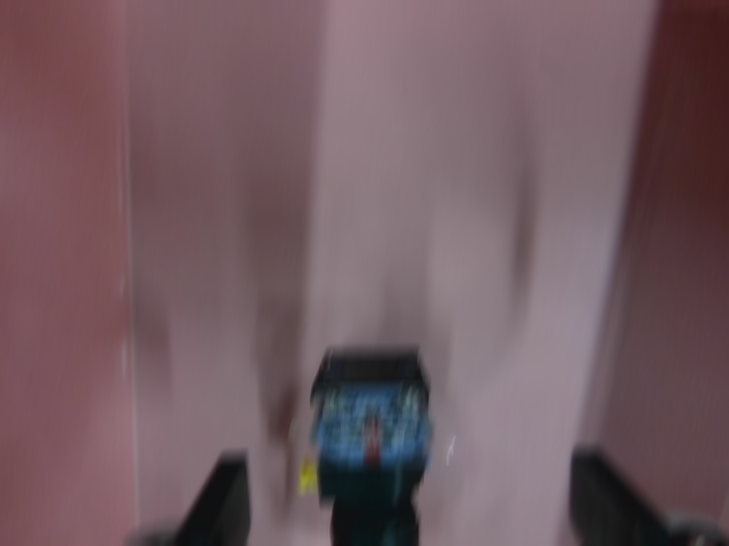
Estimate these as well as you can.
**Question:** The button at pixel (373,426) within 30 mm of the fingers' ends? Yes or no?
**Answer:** yes

